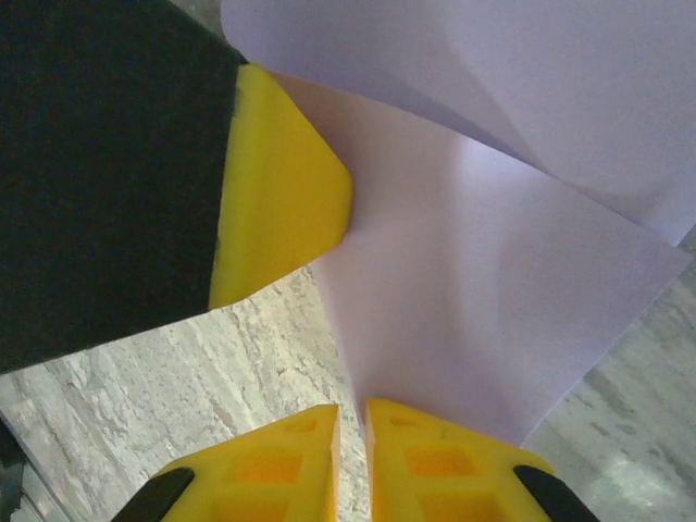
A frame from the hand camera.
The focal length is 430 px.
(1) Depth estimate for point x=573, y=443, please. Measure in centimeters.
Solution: I'd say 7.9 cm.
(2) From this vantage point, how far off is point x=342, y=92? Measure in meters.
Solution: Somewhere near 0.088 m.
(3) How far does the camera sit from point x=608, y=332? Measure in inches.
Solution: It's 2.8 in away.
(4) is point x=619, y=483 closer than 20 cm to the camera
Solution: yes
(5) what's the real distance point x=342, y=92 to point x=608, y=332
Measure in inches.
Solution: Around 2.7 in.
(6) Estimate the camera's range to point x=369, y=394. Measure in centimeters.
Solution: It's roughly 9.9 cm from the lens.
